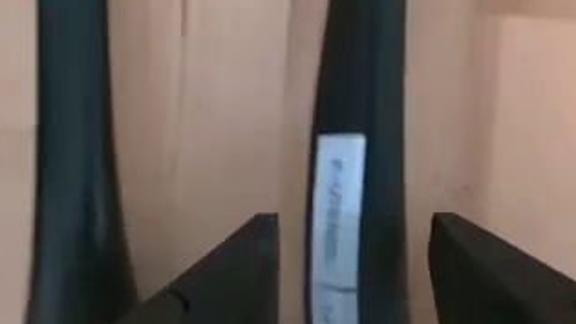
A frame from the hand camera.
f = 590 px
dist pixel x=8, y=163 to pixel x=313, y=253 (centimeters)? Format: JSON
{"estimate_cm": 7.6}

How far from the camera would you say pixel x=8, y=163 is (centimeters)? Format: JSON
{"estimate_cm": 13.9}

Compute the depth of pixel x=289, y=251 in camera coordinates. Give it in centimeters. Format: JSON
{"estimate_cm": 13.8}

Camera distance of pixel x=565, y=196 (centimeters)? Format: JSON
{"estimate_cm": 13.8}

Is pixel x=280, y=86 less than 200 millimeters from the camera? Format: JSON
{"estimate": true}

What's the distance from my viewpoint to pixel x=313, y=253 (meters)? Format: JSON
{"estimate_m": 0.114}

